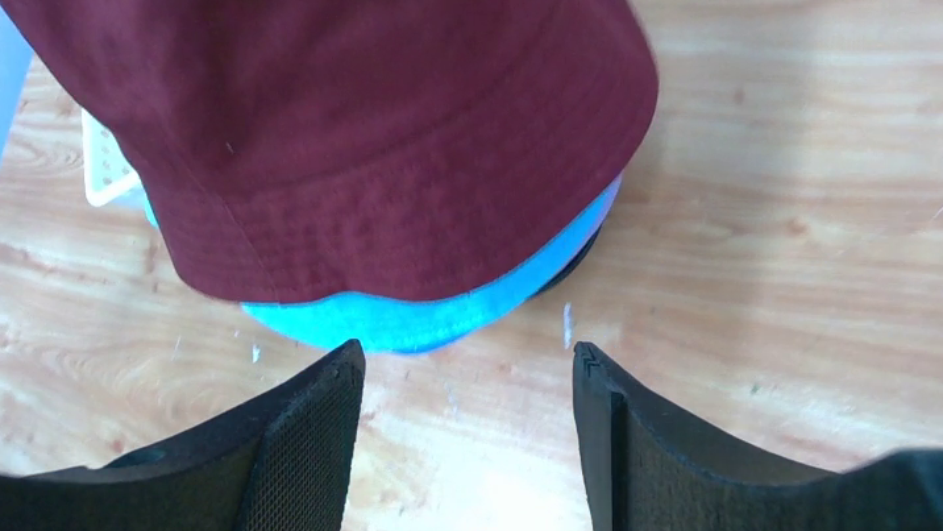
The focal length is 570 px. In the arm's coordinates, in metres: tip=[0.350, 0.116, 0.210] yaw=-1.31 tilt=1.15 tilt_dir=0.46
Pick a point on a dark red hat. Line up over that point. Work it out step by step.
Dark red hat: pixel (376, 120)
Where the gripper would land: (619, 390)
Error right in the image ≈ -0.022 m
Error up in the image ≈ 0.065 m
Image right, in the arm's axes = (cos(yaw), sin(yaw)) = (cos(-1.31), sin(-1.31)) = (0.258, -0.966)
Image up, in the arm's axes = (-sin(yaw), cos(yaw)) = (0.966, 0.258)
Move = error right · image right + error up · image up = -0.022 · (0.258, -0.966) + 0.065 · (0.966, 0.258) = (0.057, 0.038) m
New position = tip + move = (0.350, 0.116) + (0.057, 0.038) = (0.407, 0.154) m
Length of the move = √(0.057² + 0.038²) = 0.069 m
Lined up to begin with (within 0.02 m)? 0.069 ≥ 0.02, so no
